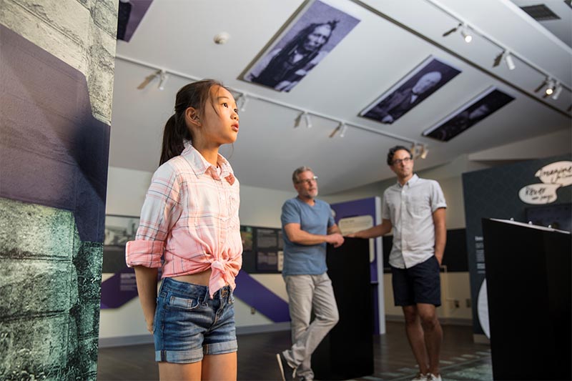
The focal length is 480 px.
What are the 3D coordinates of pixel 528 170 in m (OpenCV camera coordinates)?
(2.78, -0.23, 5.54)

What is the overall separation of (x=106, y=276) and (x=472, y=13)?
499 centimetres

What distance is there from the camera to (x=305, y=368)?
305 centimetres

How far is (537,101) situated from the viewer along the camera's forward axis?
21.1 ft

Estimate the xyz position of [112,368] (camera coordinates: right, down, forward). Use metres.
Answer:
(-1.49, 1.53, 4.14)

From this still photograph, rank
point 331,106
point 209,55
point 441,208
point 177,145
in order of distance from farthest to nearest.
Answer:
point 331,106 > point 209,55 > point 441,208 > point 177,145

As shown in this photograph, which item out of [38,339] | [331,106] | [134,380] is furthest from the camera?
[331,106]

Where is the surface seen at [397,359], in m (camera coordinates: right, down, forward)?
(1.02, 1.54, 4.41)

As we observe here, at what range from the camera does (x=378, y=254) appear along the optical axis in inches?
278

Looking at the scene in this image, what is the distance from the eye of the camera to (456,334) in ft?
21.4

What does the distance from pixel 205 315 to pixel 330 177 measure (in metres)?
6.74

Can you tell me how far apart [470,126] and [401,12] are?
3.08 m

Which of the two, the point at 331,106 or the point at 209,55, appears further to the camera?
the point at 331,106

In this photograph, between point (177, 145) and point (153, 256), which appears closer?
point (153, 256)

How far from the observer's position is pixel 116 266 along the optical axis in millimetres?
6066

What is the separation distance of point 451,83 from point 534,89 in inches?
46.7

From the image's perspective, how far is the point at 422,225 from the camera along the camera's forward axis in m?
3.02

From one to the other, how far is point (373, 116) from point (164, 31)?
9.87 ft

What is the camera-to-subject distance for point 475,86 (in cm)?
593

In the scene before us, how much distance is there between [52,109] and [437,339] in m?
2.62

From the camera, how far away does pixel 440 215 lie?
3008mm

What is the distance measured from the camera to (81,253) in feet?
3.40

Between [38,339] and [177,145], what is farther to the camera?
[177,145]
